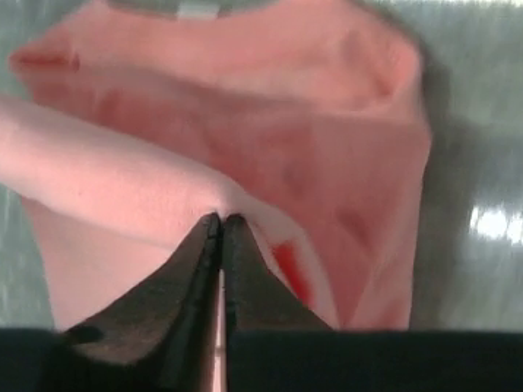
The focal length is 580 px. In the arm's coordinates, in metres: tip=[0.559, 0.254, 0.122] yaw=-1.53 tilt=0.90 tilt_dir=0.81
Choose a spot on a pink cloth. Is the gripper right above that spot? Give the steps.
Pink cloth: pixel (276, 113)
Spot straight below the gripper: (385, 157)
Error right in the image ≈ -0.050 m
Error up in the image ≈ 0.010 m
Image right, in the arm's axes = (cos(yaw), sin(yaw)) = (cos(-1.53), sin(-1.53)) = (0.041, -0.999)
Image up, in the arm's axes = (-sin(yaw), cos(yaw)) = (0.999, 0.041)
Move = error right × image right + error up × image up = -0.050 × (0.041, -0.999) + 0.010 × (0.999, 0.041) = (0.008, 0.050) m
Target = tip + move = (0.559, 0.254) + (0.008, 0.050) = (0.567, 0.304) m
Distance to move = √(0.008² + 0.050²) = 0.051 m
Lined up (within 0.02 m)? 0.051 ≥ 0.02, so no
